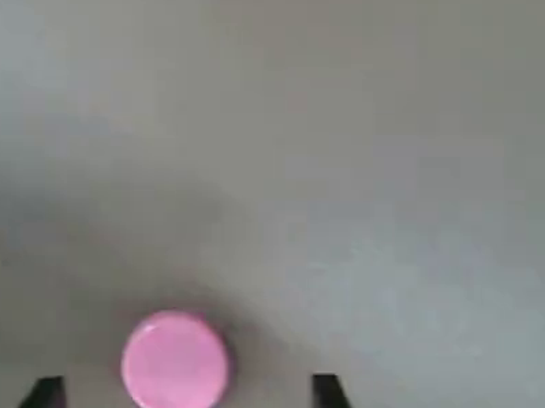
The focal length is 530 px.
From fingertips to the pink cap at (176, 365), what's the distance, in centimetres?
5.2
